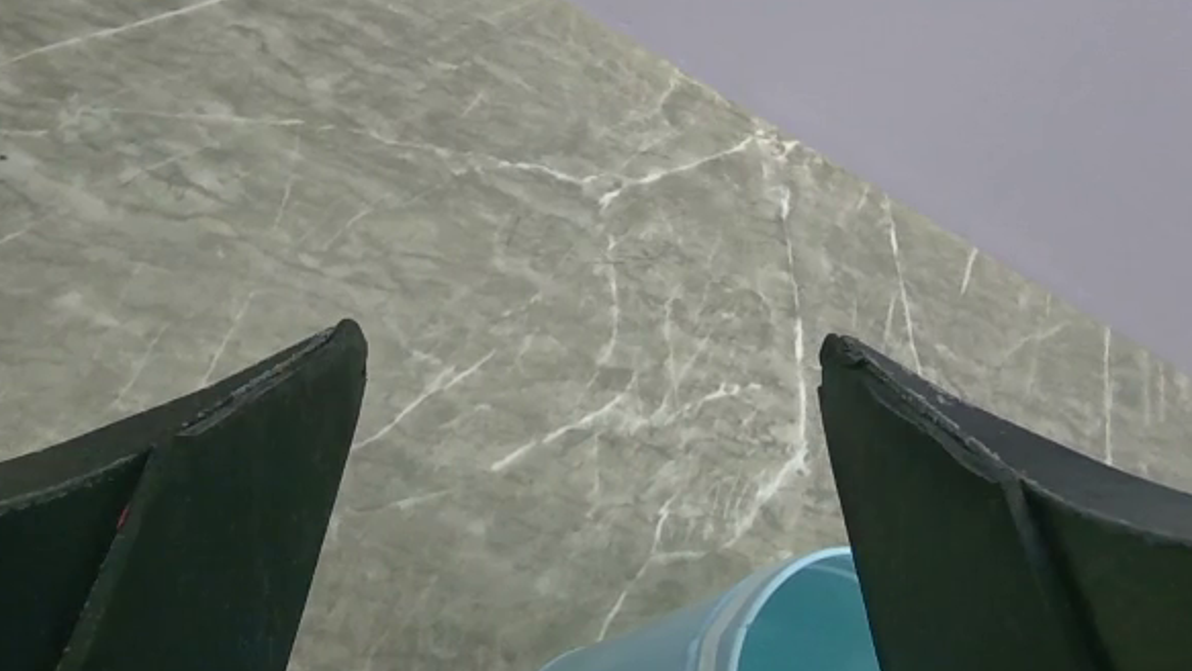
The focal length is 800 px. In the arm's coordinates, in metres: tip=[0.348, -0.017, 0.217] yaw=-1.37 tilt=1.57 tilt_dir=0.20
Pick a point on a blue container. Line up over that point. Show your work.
Blue container: at (761, 661)
Going straight down, the gripper lands at: (336, 615)
Error right in the picture ~ 0.131 m
Error up in the picture ~ -0.014 m
Picture right, in the arm's axes = (cos(yaw), sin(yaw)) = (cos(-1.37), sin(-1.37)) = (0.199, -0.980)
Picture up, in the arm's axes = (-sin(yaw), cos(yaw)) = (0.980, 0.199)
Move = error right * picture right + error up * picture up = 0.131 * (0.199, -0.980) + (-0.014) * (0.980, 0.199) = (0.012, -0.131) m
New position = tip + move = (0.348, -0.017) + (0.012, -0.131) = (0.360, -0.148) m
Distance to move = sqrt(0.012**2 + (-0.131)**2) = 0.132 m
Lined up to begin with (within 0.02 m)? 0.132 >= 0.02, so no
